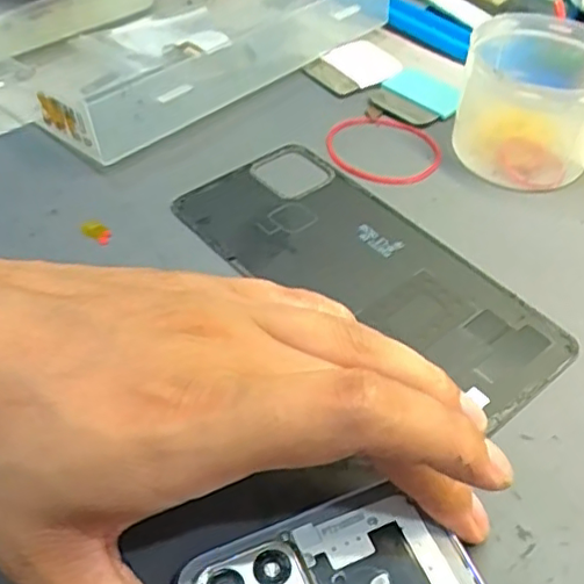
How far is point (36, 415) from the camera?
0.471 feet

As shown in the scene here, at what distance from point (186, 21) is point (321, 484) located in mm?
288

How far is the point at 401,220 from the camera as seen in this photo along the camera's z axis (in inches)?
10.80

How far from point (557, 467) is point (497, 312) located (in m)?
0.063

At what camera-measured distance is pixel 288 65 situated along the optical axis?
363mm

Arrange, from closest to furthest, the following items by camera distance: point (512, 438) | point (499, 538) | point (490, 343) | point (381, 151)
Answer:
point (499, 538)
point (512, 438)
point (490, 343)
point (381, 151)

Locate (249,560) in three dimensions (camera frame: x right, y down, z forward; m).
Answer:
(-0.011, 0.069, 0.168)

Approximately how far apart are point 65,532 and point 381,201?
0.188 metres

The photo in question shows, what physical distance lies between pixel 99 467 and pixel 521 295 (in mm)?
170

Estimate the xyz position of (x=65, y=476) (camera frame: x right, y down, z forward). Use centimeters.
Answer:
(-4.7, 3.8, 14.0)

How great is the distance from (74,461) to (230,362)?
0.126ft

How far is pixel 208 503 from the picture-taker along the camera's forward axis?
7.35 inches

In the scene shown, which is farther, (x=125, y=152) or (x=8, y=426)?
(x=125, y=152)

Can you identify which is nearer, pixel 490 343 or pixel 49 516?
pixel 49 516

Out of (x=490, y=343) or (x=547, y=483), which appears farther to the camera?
(x=490, y=343)

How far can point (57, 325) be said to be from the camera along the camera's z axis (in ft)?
0.512

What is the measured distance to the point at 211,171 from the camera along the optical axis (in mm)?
293

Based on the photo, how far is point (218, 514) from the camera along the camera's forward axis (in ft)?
0.610

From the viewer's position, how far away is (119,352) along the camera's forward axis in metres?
0.151

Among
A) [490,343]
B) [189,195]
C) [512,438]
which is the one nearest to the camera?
[512,438]

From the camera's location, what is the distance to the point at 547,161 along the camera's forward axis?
11.78 inches

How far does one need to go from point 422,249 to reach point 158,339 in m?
0.139

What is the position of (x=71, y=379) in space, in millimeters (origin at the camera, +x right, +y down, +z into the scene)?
(-47, 19, 147)
